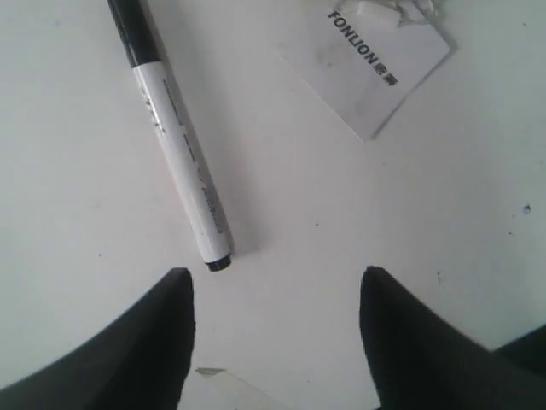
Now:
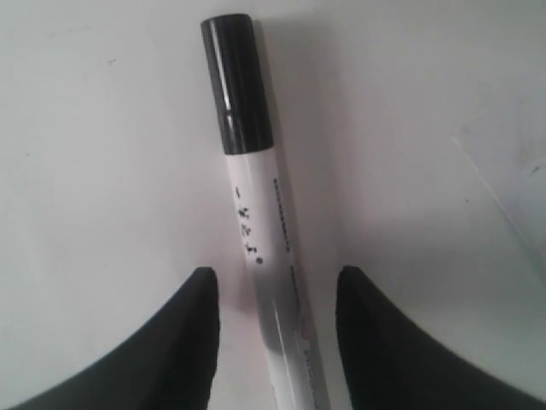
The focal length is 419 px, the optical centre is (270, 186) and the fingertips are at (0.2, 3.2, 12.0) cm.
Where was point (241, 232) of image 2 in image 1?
[149, 116]
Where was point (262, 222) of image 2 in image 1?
[160, 105]
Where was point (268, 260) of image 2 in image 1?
[168, 129]
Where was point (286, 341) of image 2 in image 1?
[189, 180]
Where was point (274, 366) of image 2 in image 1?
[185, 198]
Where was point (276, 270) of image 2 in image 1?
[175, 135]
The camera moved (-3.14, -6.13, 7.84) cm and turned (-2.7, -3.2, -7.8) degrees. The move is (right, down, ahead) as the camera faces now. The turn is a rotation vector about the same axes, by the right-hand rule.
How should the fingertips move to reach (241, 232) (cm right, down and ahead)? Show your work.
In image 1: (149, 116)
Lens distortion: small
With the camera's turn undone = (149, 116) rotated by (2.7, 3.2, 7.8) degrees = (185, 82)
Parallax in y = 82 - 232 = -150 px
Pixels from centre = 82 - 186 = -104 px
Depth = (focal length · move down - pixels from centre · move ahead) / parallax = (419 · (-6.13) - (-104) · 7.84) / (-150) = (-2568.47 - (-815.36)) / (-150) = -1753.11 / (-150) = 11.7 cm
Right of the camera = (x - centre x) · depth / focal length = (241 - 270) · 11.7 / 419 = -0.8 cm
Down from the camera = (y - centre y) · depth / focal length = (232 - 186) · 11.7 / 419 = 1.3 cm
Offset = (right, down, depth) - fingertips = (-0.8, 1.3, 11.7) - (0.2, 3.2, 12.0) = (-1.0, -1.9, -0.3) cm
Between the fingers? no
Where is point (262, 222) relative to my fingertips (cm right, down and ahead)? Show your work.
In image 1: (160, 105)
Lens distortion: small
With the camera's turn undone = (160, 105) rotated by (2.7, 3.2, 7.8) degrees = (197, 73)
Parallax in y = 73 - 222 = -149 px
Pixels from centre = 73 - 186 = -113 px
Depth = (focal length · move down - pixels from centre · move ahead) / parallax = (419 · (-6.13) - (-113) · 7.84) / (-149) = (-2568.47 - (-885.92)) / (-149) = -1682.55 / (-149) = 11.3 cm
Right of the camera = (x - centre x) · depth / focal length = (262 - 270) · 11.3 / 419 = -0.2 cm
Down from the camera = (y - centre y) · depth / focal length = (222 - 186) · 11.3 / 419 = 1.0 cm
Offset = (right, down, depth) - fingertips = (-0.2, 1.0, 11.3) - (0.2, 3.2, 12.0) = (-0.4, -2.2, -0.7) cm
Between the fingers? no
